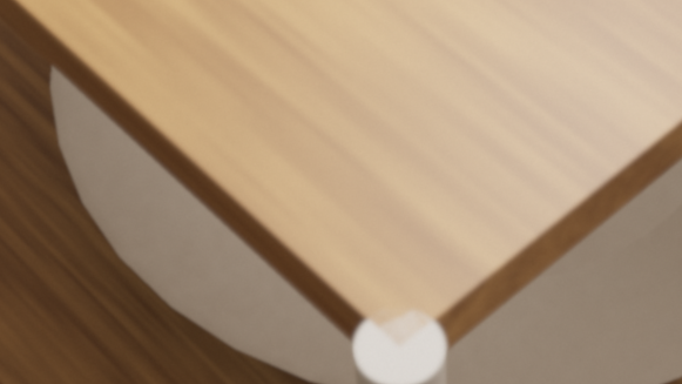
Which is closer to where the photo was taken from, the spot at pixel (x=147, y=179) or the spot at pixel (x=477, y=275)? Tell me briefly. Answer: The spot at pixel (x=477, y=275), by the look of it.
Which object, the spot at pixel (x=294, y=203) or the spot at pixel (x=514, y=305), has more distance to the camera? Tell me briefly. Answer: The spot at pixel (x=514, y=305) is further away.
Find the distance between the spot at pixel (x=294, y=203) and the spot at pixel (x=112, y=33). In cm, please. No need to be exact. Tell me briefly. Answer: approx 4 centimeters
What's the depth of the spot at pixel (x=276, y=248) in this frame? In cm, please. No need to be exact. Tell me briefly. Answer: It's roughly 22 centimeters from the lens.
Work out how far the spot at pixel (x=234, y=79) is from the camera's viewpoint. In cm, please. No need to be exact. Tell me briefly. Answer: It's roughly 23 centimeters from the lens.
